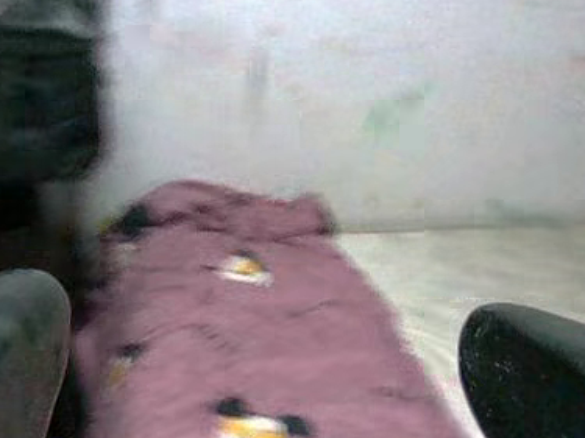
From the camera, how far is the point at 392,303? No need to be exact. 113 cm
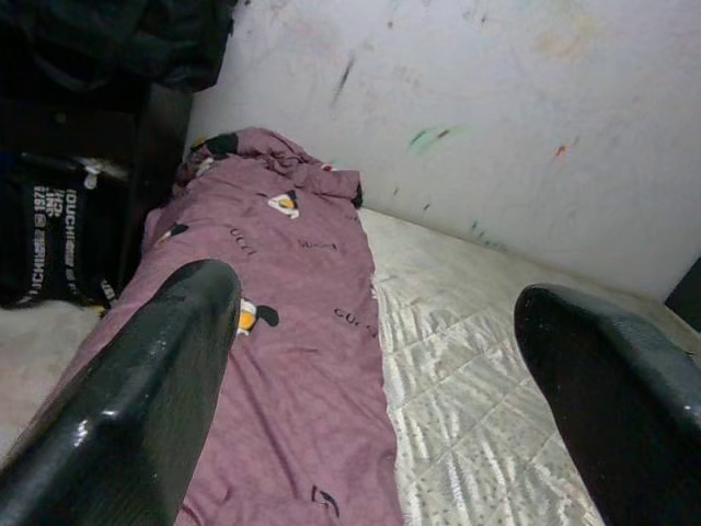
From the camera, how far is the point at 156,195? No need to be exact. 116 cm
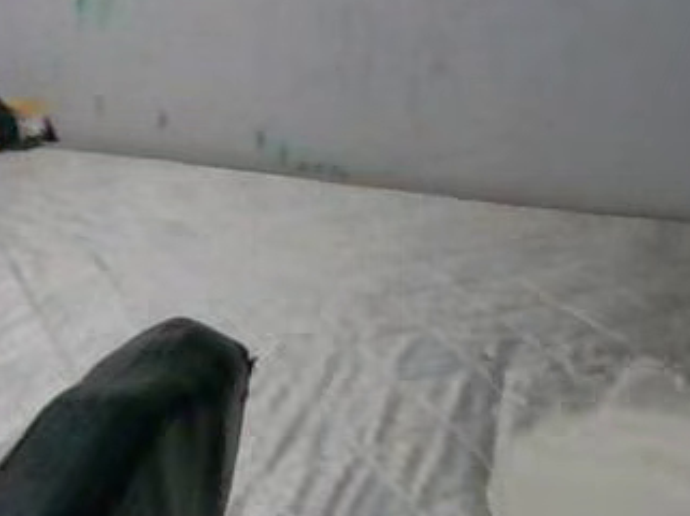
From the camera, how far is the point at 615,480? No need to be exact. 48 cm
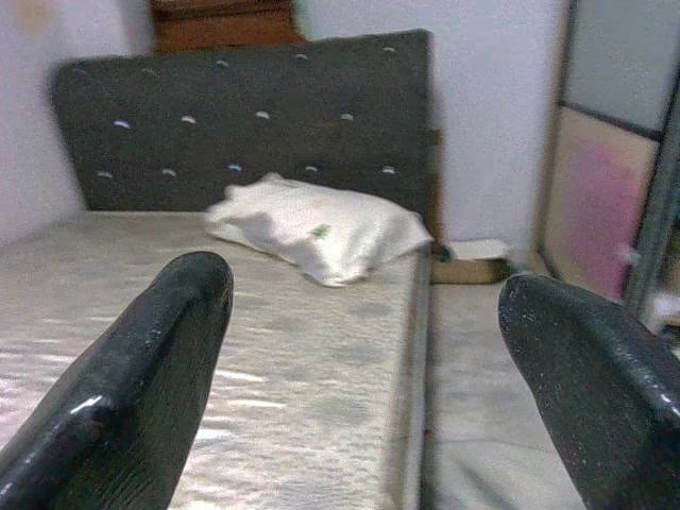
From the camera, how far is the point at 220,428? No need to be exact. 63 cm
